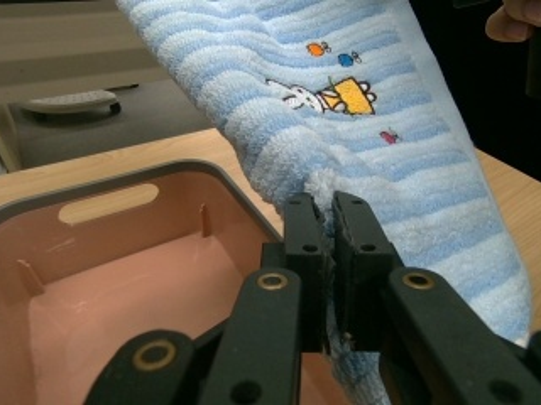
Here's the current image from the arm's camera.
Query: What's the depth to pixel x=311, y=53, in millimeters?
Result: approx. 192 mm
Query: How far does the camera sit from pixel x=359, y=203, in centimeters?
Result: approx. 10.4 cm
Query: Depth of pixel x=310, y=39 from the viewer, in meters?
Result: approx. 0.196 m
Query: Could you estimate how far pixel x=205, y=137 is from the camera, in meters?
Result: approx. 0.554 m
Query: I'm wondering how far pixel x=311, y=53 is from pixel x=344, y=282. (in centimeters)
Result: approx. 14.6 cm
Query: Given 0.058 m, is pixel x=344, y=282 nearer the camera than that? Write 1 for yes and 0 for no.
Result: 0
